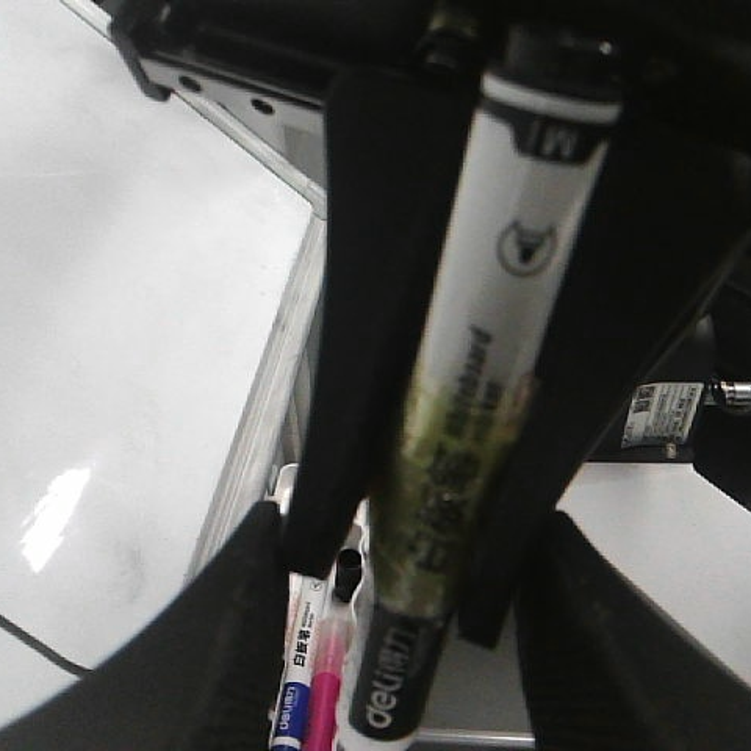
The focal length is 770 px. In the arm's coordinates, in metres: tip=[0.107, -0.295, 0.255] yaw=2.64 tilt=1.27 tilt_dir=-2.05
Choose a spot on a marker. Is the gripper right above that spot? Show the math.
Marker: pixel (549, 110)
Where the gripper would land: (406, 563)
Error right in the picture ≈ 0.017 m
Error up in the picture ≈ 0.006 m
Picture right, in the arm's axes = (cos(yaw), sin(yaw)) = (cos(2.64), sin(2.64)) = (-0.877, 0.481)
Picture up, in the arm's axes = (-sin(yaw), cos(yaw)) = (-0.481, -0.877)
Move = error right · picture right + error up · picture up = 0.017 · (-0.877, 0.481) + 0.006 · (-0.481, -0.877) = (-0.018, 0.003) m
New position = tip + move = (0.107, -0.295) + (-0.018, 0.003) = (0.089, -0.292) m
Length of the move = √((-0.018)² + 0.003²) = 0.018 m
Lined up (within 0.02 m)? 0.018 < 0.02, so yes
